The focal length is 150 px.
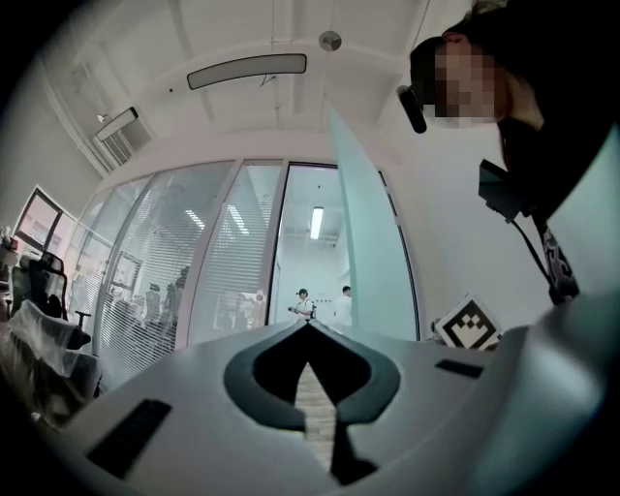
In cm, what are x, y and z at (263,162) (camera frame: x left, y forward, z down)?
(42.0, 120.2, -78.6)

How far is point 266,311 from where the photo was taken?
70.5cm

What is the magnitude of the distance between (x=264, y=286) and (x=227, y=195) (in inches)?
30.48

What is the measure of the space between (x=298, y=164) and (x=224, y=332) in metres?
1.39

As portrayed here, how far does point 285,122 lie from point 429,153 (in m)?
1.75

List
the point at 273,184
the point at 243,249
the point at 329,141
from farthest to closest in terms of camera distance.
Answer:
the point at 329,141 → the point at 273,184 → the point at 243,249

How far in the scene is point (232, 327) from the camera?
2.137 ft

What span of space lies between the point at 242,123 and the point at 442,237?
8.702 ft

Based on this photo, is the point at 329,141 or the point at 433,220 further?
the point at 329,141

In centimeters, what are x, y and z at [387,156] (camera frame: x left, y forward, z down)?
(-89.5, 139.9, -104.5)

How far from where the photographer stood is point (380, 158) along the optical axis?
1359 millimetres

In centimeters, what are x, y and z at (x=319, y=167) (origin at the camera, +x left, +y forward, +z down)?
(-8.7, 124.3, -74.1)

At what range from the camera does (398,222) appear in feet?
3.29

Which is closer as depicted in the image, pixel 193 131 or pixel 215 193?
pixel 215 193

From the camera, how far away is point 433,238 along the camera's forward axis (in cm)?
93.1

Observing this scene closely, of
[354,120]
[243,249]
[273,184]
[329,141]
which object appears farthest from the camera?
[354,120]

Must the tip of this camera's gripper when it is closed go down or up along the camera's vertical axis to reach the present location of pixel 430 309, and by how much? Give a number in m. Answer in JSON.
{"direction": "down", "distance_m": 0.339}

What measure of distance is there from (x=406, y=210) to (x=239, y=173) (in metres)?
1.44

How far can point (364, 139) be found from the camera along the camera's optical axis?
1.55m

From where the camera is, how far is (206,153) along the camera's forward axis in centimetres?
125.3

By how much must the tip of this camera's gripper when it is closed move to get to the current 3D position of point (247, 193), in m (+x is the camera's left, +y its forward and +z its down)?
(0.480, 0.913, -0.466)

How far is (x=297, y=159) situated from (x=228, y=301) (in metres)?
1.26

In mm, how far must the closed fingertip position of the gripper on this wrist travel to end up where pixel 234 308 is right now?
759

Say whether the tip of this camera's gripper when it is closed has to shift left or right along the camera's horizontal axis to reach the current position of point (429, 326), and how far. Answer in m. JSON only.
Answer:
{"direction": "right", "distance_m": 0.727}

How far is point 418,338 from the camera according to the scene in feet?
2.19

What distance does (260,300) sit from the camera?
0.72m

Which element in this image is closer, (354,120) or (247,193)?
(247,193)
